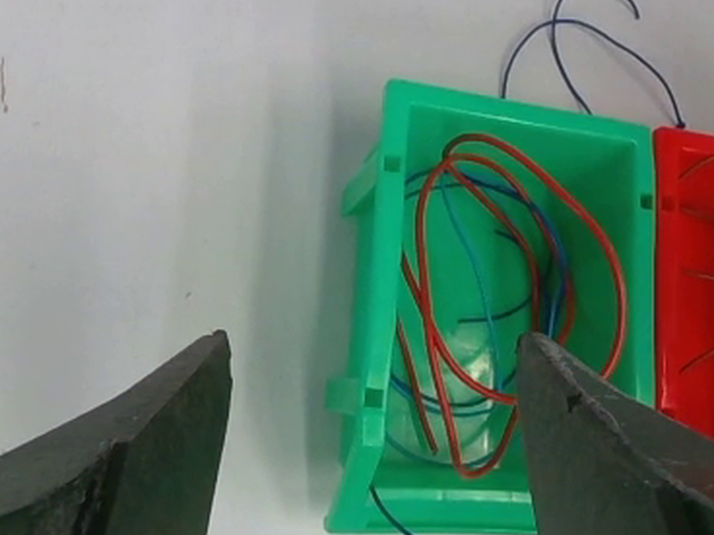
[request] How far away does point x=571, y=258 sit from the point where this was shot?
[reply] 14 inches
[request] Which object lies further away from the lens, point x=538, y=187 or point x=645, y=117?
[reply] point x=645, y=117
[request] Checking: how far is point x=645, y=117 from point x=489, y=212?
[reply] 4 inches
